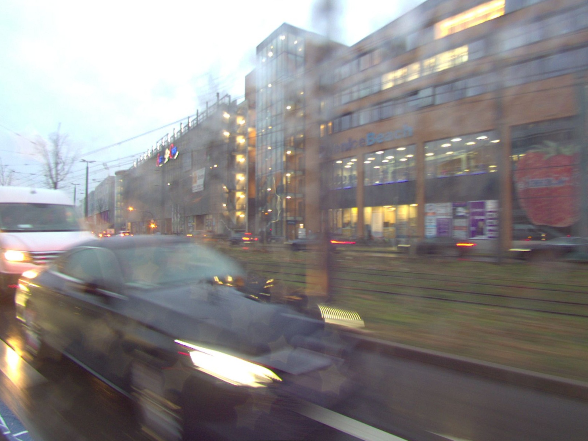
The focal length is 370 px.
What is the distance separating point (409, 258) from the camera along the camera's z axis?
17.9 m

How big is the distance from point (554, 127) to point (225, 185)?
4480 cm

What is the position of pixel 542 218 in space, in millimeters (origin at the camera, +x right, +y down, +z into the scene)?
(20223, -152, 30586)

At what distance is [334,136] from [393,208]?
117ft

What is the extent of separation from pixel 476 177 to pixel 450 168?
7.45m

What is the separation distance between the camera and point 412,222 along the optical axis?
1826 centimetres

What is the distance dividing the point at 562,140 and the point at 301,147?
97.6 feet

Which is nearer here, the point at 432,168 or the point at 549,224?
the point at 432,168

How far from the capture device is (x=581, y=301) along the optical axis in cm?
831

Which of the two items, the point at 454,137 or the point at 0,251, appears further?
the point at 454,137

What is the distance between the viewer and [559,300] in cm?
857

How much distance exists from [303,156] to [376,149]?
13.0 metres

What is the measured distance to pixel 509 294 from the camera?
927cm

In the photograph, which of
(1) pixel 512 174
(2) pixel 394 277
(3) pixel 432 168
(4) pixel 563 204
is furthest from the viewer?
(1) pixel 512 174

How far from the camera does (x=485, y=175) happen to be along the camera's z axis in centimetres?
3348

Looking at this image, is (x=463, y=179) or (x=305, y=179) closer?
(x=463, y=179)

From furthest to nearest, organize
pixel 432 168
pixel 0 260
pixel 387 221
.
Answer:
pixel 387 221 > pixel 432 168 > pixel 0 260

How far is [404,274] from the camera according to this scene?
1377 cm

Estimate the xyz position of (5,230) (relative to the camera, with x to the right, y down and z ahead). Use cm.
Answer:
(-595, 19, 737)

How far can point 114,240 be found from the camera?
3.64 m

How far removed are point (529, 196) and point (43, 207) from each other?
3417 cm

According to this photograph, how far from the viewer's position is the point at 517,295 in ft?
29.8

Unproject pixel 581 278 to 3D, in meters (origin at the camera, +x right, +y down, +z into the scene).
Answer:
(9.63, 1.88, 12.63)
